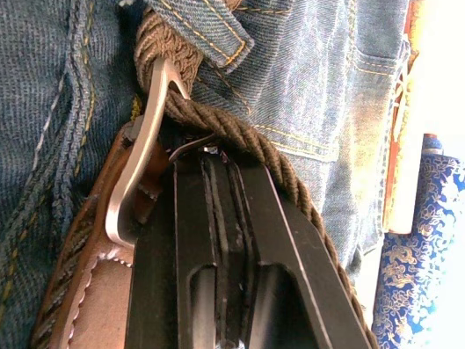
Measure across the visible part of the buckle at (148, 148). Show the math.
Actual span ≈ 4.5 cm
Endpoints: (118, 243), (175, 69)
Span in the image = √((175 - 118)² + (243 - 69)²) = 183 px
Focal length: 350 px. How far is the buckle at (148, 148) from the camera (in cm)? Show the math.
Distance from the camera = focal length · actual span / span in the image = 350 · 4.5 / 183 = 8.6 cm
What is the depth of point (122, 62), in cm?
8.5
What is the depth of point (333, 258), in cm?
6.4
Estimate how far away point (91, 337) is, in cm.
7.9
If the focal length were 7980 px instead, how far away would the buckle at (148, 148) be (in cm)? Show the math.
Distance from the camera = focal length · actual span / span in the image = 7980 · 4.5 / 183 = 196.2 cm
